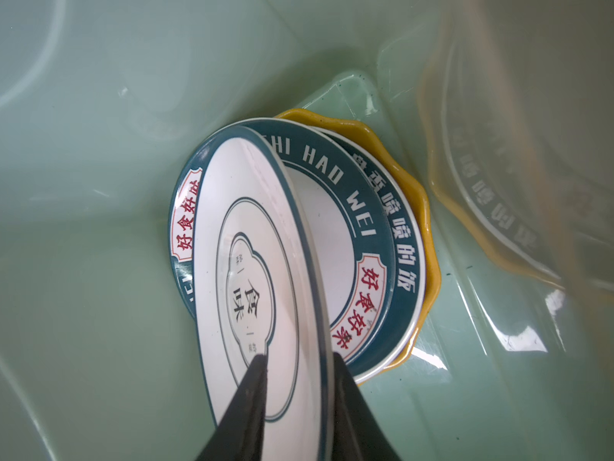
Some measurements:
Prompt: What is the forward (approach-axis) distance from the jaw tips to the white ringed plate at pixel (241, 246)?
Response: 6.2 centimeters

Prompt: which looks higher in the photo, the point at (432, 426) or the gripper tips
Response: the gripper tips

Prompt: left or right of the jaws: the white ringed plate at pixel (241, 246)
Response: left

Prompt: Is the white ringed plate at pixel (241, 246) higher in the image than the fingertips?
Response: yes

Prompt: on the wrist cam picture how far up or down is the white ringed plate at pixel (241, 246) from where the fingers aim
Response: up: 1.0 centimeters

